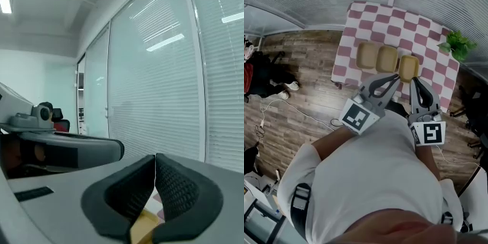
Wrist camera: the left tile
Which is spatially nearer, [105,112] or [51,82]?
[105,112]

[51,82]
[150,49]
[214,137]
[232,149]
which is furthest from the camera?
[51,82]

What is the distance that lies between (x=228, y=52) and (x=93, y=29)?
234.4 centimetres

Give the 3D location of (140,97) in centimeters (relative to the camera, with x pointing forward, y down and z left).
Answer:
(90.4, -19.7, -13.9)

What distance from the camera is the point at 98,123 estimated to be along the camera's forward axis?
1.706m

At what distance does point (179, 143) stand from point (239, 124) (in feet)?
1.164

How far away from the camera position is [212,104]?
44.1 centimetres

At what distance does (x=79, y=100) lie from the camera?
10.253 feet

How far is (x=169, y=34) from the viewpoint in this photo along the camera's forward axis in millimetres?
577

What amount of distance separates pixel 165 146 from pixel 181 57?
589mm

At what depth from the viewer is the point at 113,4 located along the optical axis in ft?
3.903

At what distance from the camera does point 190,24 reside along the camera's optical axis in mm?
438

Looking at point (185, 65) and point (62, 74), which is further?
point (62, 74)

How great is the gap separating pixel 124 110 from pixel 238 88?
0.919 m

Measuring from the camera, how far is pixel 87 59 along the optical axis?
2.159 m

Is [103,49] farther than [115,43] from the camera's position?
Yes

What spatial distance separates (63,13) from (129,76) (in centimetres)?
319.6

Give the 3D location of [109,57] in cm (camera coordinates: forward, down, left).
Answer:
(132.2, -77.2, 19.1)

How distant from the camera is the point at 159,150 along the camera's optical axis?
787mm

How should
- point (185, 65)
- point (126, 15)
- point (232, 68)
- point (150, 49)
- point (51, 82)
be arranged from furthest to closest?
point (51, 82)
point (126, 15)
point (150, 49)
point (185, 65)
point (232, 68)

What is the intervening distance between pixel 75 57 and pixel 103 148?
3.667m

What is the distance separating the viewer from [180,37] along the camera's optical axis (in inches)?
20.25

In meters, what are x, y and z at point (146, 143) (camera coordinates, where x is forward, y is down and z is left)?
(0.895, 0.173, -0.186)
